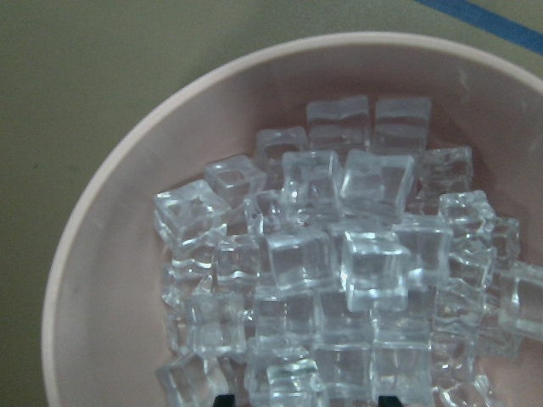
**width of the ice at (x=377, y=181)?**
1in

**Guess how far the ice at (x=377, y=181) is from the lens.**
6in

